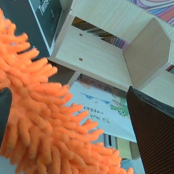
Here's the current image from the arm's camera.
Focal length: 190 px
Query: hmm, the bookshelf at column 108, row 50... left of my hand or right?
(1) right (2) left
Result: (1)
Query: What's the approach-axis offset to the bookshelf at column 108, row 50 from the fingertips?
(1) 24 centimeters (2) 15 centimeters
Result: (1)
